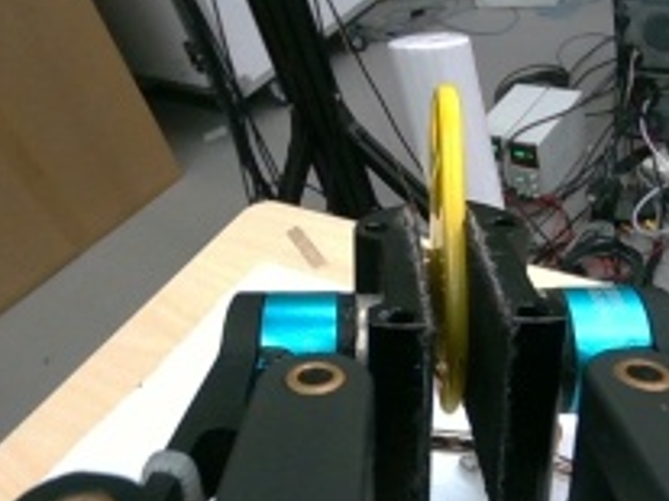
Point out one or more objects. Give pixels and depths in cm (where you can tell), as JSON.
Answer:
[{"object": "thin yellow tag", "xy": [447, 224]}, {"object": "post", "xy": [434, 63], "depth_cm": 16.7}]

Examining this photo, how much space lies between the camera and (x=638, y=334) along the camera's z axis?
8.1cm

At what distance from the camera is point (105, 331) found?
1602mm

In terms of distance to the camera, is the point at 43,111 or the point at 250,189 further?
the point at 43,111

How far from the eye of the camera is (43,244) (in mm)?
1801

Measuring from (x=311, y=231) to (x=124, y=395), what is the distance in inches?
7.86

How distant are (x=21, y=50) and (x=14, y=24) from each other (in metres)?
0.058

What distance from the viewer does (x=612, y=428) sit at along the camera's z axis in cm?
6.3

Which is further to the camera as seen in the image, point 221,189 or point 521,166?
point 221,189

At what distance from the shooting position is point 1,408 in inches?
59.63

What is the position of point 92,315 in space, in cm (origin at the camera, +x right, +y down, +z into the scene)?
(-56.3, 15.0, 166.1)

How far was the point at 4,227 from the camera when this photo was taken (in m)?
1.722

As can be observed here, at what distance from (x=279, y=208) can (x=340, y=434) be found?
1.926 feet

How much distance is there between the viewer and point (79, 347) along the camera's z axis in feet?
5.216

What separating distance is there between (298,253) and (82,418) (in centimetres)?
20.5

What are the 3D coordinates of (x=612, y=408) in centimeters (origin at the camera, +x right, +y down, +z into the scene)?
(2.6, 1.5, 6.4)

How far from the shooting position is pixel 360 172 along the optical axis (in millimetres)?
1456

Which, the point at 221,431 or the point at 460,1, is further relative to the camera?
the point at 460,1
